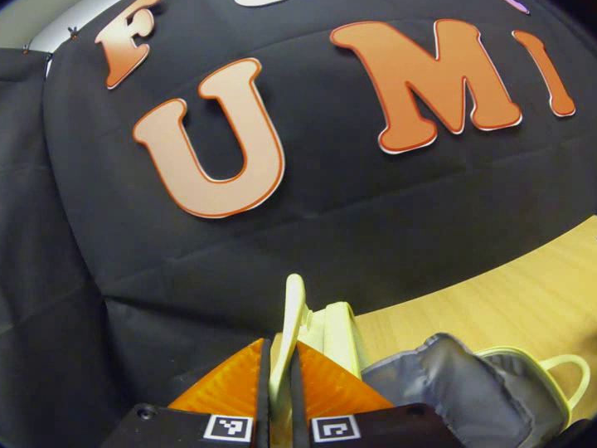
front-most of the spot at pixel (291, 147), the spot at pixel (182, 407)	the spot at pixel (182, 407)
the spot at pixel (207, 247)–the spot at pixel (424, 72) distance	68 centimetres
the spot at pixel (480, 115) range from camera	45 centimetres
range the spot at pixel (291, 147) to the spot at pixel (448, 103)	37 centimetres
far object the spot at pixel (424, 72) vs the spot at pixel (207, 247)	the spot at pixel (207, 247)
